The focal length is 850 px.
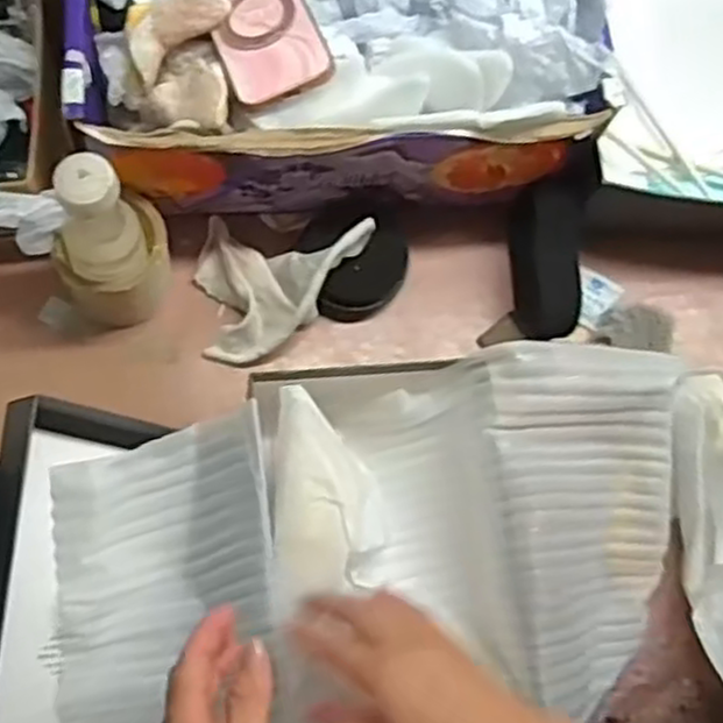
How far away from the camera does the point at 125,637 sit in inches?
21.80

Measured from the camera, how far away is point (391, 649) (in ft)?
1.559

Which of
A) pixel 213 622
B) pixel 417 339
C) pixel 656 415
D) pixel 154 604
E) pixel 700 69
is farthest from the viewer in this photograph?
pixel 700 69

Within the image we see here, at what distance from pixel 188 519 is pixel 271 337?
0.172 meters

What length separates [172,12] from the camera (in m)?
0.624

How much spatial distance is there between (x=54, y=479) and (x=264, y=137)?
28.9 cm

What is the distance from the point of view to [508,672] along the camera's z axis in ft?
2.036

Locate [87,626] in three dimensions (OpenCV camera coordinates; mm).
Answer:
(-183, 177, 549)

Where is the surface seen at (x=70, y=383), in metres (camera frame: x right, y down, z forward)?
(-0.245, 0.019, 0.691)

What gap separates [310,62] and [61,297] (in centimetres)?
27.9

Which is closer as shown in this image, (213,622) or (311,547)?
(213,622)

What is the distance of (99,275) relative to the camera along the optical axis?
0.619 m

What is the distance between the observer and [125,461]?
0.577 m

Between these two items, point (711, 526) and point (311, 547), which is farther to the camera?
point (711, 526)

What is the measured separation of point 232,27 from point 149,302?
0.224 m

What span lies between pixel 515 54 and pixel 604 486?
315mm

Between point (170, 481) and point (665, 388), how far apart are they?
361 millimetres

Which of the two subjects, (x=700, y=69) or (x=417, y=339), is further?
(x=700, y=69)

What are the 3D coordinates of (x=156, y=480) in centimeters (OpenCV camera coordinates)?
(-14.8, 8.5, 59.6)

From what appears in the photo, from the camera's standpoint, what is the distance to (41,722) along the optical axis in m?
0.523

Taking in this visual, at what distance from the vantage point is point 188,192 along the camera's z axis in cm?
69.3

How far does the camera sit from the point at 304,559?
0.592m

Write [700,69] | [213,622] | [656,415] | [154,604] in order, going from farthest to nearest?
1. [700,69]
2. [656,415]
3. [154,604]
4. [213,622]
